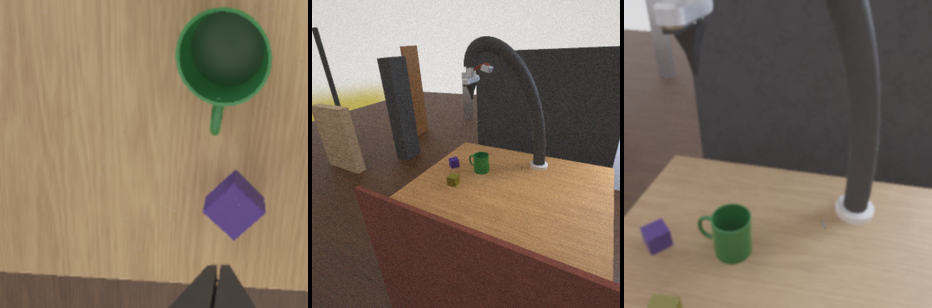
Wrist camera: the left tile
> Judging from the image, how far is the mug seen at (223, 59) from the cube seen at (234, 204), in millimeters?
148 millimeters
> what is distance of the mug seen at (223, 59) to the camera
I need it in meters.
0.485 meters
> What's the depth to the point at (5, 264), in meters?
0.605 meters
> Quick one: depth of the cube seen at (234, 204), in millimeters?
482 millimeters
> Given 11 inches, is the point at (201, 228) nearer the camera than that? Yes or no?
no
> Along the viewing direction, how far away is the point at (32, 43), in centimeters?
52.2 centimeters
